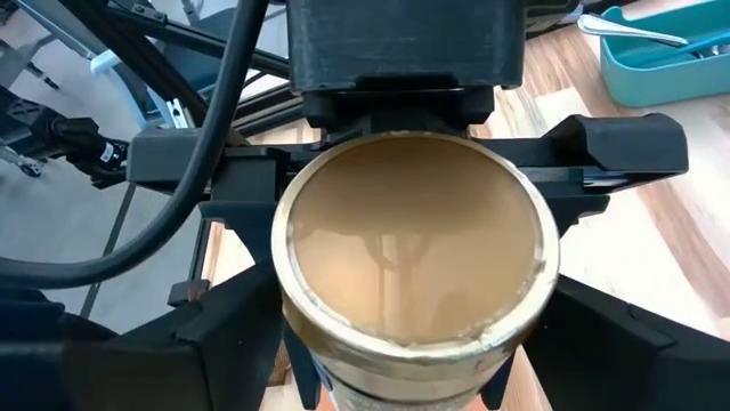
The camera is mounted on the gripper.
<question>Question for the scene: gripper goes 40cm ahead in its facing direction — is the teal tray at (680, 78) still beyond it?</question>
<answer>No</answer>
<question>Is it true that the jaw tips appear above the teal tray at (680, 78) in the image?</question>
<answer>No</answer>
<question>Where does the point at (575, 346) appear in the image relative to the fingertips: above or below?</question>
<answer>Below</answer>
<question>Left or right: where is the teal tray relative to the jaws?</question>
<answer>Right</answer>
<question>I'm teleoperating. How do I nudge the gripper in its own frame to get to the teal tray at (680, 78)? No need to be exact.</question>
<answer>Right 28cm / up 5cm / forward 26cm</answer>
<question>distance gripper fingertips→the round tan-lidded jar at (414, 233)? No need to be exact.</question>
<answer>3cm</answer>
